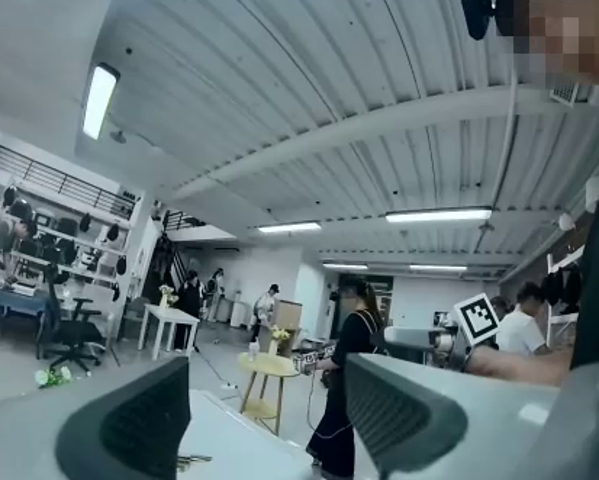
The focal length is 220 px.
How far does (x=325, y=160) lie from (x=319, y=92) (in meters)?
0.89

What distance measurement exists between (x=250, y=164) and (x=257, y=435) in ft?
8.10

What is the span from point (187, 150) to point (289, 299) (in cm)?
338.1

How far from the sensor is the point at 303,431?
1821 mm

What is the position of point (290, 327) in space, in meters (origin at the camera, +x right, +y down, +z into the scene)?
(-0.161, 1.872, 4.511)

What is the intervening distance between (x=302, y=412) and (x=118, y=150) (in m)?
4.42

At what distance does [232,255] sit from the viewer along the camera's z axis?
5095mm

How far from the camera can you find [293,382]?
3131 millimetres

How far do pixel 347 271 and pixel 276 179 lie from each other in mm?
3207

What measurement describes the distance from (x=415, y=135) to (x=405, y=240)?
2.79 m

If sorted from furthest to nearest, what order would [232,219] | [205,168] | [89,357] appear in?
1. [232,219]
2. [205,168]
3. [89,357]

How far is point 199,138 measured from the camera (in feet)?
7.52

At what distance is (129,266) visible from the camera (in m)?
2.95

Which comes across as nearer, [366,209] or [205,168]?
[205,168]

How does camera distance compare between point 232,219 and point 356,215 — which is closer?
point 356,215

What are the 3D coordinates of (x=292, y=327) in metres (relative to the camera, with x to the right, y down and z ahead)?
(-0.131, 1.888, 4.555)

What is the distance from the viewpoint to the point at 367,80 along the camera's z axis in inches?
57.09

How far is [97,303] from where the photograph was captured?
6.930ft

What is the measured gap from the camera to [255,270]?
485.7cm

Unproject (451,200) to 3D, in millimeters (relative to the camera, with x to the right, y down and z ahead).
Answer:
(2055, -535, 2709)

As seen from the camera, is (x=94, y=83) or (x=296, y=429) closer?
(x=94, y=83)

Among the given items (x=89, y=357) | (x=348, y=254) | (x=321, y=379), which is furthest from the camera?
(x=348, y=254)

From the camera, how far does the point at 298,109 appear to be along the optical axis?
1809mm
